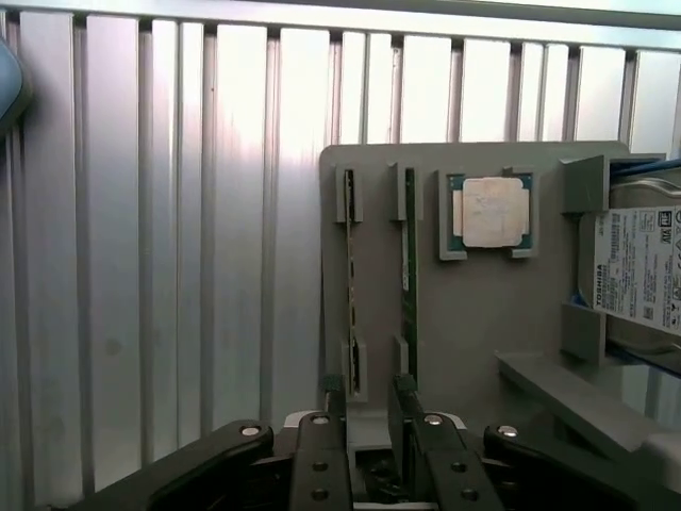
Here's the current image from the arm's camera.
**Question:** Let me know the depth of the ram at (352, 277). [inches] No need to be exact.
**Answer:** around 10 in

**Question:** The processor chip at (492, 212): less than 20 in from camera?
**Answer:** yes

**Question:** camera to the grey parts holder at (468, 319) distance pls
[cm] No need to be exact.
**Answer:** around 28 cm

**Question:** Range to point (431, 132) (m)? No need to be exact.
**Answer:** around 0.28 m

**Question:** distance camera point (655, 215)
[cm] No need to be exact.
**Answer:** around 21 cm

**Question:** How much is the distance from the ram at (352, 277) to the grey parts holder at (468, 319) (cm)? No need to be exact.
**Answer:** around 8 cm

